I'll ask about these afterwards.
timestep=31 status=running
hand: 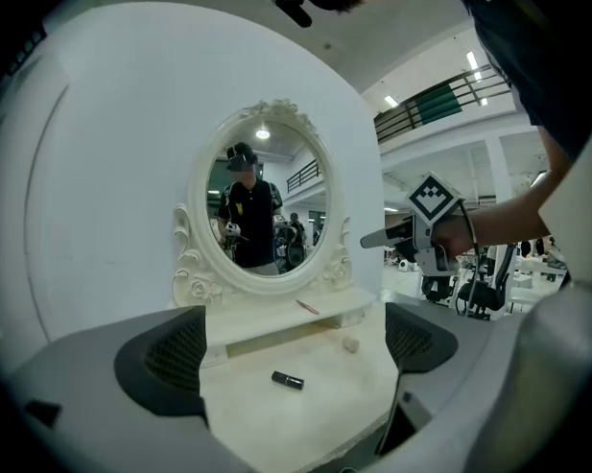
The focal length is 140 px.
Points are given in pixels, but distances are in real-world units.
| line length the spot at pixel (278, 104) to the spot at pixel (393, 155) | 112.3 in. |
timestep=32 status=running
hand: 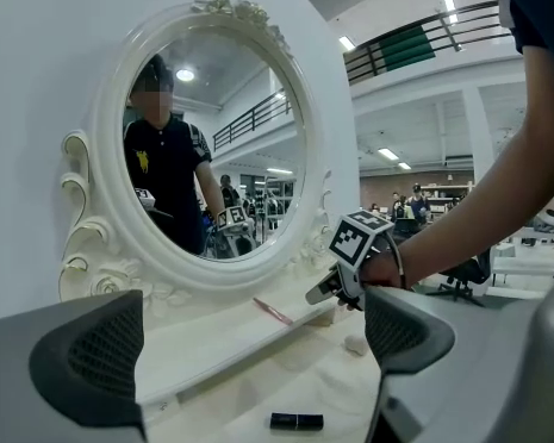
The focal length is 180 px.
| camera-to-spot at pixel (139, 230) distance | 8.9 in. |
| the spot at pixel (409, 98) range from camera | 73.1 in. |
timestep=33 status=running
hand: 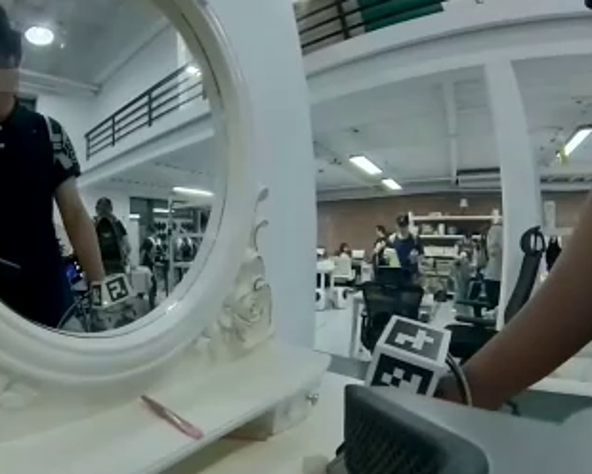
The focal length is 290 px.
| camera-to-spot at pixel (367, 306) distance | 111.8 in. |
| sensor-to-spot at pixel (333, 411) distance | 21.0 in. |
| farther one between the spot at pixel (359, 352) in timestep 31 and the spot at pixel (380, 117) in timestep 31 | The spot at pixel (380, 117) in timestep 31. |
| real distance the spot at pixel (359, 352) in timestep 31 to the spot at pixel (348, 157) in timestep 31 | 32.1 in. |
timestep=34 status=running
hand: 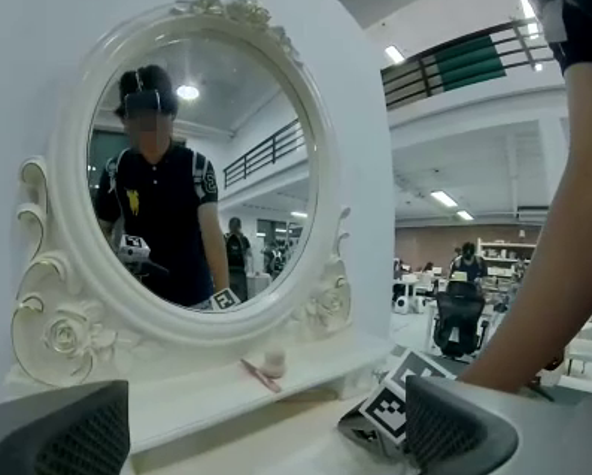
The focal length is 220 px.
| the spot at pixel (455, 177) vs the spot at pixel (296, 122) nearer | The spot at pixel (296, 122). |
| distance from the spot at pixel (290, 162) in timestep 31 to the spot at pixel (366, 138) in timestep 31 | 23.1 in. |
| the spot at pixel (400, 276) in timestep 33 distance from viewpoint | 109.3 in. |
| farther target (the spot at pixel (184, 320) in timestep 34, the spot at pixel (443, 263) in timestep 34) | The spot at pixel (443, 263) in timestep 34. |
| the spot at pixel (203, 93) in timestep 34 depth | 16.2 in. |
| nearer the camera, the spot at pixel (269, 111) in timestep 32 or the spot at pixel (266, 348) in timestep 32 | The spot at pixel (266, 348) in timestep 32. |
